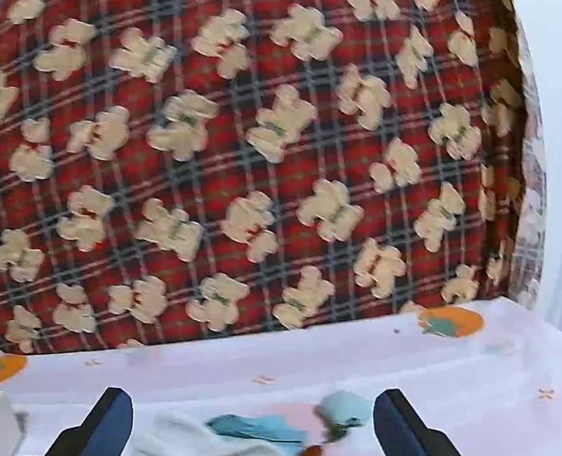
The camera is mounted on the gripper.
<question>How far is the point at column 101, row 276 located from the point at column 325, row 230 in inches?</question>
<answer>11</answer>
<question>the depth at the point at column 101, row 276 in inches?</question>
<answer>15</answer>
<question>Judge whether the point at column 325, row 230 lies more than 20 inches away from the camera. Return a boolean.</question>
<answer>False</answer>
